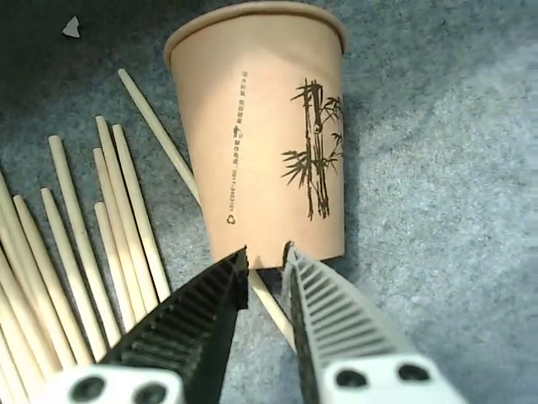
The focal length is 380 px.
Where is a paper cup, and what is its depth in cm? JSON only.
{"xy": [260, 143], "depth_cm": 13.7}
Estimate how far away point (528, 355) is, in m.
0.17
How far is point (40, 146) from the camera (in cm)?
19.7
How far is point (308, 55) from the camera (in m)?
0.14
